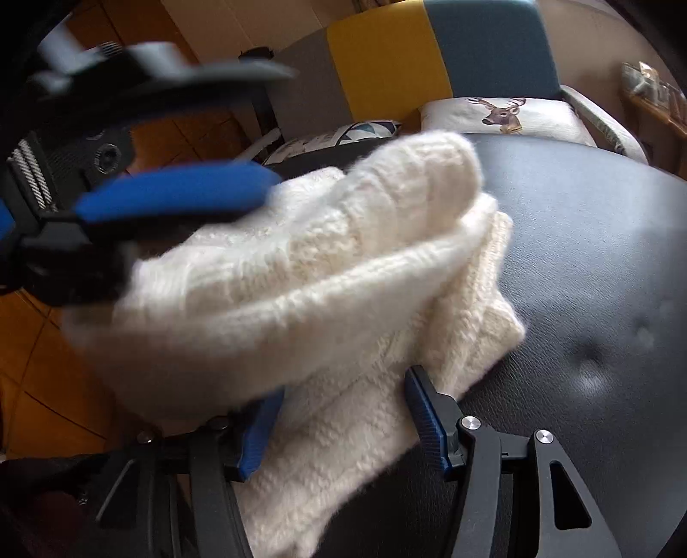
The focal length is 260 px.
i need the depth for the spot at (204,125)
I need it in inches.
45.6 in
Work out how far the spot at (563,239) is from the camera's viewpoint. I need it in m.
0.138 m
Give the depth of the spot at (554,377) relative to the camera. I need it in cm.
8.9 cm
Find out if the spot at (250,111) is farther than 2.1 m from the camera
No
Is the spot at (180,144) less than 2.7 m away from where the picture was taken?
Yes
